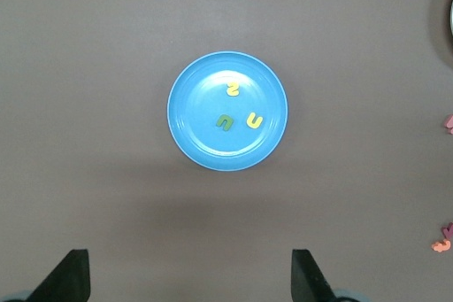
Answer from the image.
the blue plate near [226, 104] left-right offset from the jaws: 3.3 cm right
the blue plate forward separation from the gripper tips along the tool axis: 42.5 cm
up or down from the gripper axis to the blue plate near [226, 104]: up
